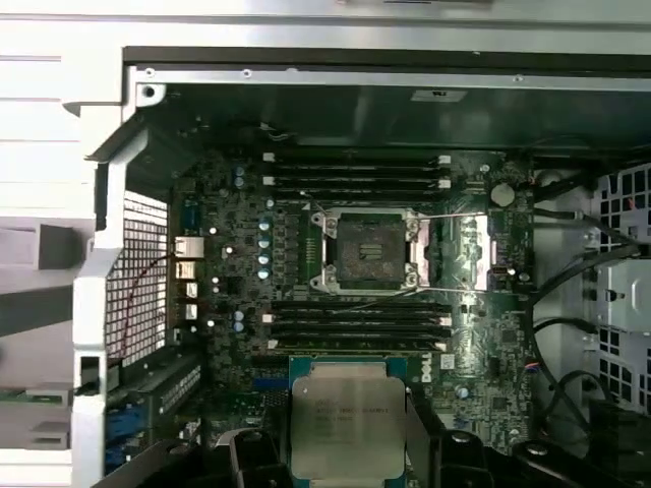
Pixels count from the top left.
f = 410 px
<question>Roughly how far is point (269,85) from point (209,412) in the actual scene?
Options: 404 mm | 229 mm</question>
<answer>229 mm</answer>
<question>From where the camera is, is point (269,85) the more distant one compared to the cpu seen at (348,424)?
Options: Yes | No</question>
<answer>Yes</answer>
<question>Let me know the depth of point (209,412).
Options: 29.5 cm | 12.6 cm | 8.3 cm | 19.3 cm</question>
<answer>29.5 cm</answer>
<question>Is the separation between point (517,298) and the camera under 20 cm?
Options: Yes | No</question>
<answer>No</answer>
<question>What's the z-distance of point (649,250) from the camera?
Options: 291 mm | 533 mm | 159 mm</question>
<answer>291 mm</answer>
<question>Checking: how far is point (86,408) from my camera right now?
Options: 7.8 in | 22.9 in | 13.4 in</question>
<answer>7.8 in</answer>
